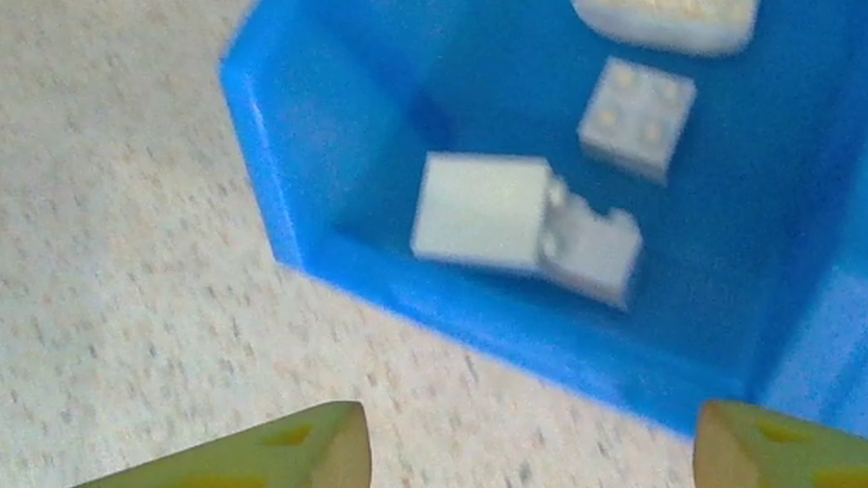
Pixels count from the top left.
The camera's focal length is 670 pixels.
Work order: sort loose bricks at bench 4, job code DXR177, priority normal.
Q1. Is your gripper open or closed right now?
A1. Open

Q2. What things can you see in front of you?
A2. A blue bin, white toy bricks, a speckled surface and yellow-green gripper fingers

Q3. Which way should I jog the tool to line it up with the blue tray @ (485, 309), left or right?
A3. left

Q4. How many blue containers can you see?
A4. One

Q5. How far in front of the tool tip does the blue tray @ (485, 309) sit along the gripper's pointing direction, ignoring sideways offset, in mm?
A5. 82

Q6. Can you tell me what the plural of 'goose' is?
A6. Geese

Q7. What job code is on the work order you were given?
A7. The job code on the work order is DXR177.

